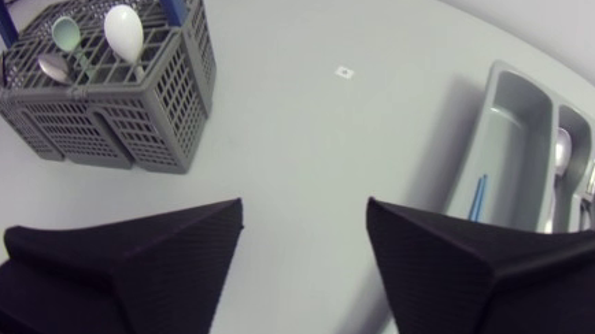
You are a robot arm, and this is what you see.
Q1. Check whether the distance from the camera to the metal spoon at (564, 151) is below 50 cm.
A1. Yep.

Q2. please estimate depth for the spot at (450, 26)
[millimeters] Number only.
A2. 398

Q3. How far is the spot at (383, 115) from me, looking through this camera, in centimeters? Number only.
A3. 31.2

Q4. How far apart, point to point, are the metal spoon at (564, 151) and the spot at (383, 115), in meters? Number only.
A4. 0.221

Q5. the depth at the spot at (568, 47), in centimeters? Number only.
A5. 35.5

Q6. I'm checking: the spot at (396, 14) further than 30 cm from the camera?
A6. Yep.

